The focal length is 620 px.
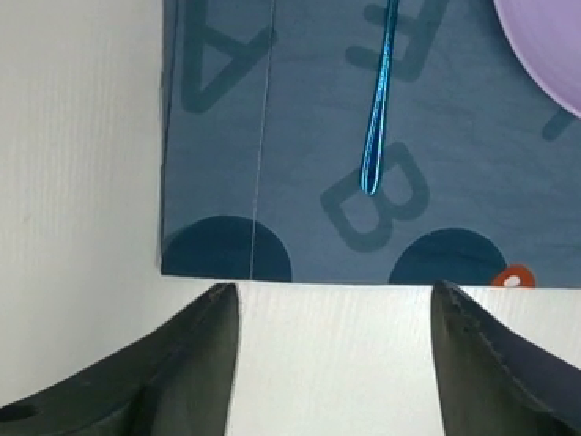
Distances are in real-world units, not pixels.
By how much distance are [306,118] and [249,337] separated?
0.13 metres

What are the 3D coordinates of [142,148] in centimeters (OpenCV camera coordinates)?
(-7.7, -3.6, 32.7)

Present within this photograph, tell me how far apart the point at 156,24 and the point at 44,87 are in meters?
0.07

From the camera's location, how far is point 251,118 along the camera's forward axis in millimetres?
324

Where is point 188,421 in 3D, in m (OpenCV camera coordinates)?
(-0.016, 0.032, 0.097)

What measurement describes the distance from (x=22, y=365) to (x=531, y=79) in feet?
1.06

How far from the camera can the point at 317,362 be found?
0.36 m

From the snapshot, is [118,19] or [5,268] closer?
[118,19]

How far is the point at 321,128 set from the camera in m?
0.33

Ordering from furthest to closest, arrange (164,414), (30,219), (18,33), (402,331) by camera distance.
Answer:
1. (402,331)
2. (30,219)
3. (18,33)
4. (164,414)

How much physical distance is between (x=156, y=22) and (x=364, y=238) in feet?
0.52

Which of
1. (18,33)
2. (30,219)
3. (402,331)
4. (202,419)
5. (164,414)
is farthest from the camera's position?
(402,331)

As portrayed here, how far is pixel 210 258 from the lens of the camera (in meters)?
0.34

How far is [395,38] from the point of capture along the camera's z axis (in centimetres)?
31.7

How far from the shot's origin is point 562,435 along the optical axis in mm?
59

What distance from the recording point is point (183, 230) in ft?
1.11

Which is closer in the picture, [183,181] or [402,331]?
[183,181]

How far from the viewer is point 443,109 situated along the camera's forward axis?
1.077 feet

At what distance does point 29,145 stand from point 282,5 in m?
0.15

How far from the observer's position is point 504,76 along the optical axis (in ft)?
1.06

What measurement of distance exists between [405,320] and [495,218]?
0.260 ft

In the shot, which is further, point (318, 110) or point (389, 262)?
point (389, 262)

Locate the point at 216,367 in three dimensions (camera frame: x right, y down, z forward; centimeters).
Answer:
(-1.4, 2.8, 11.8)
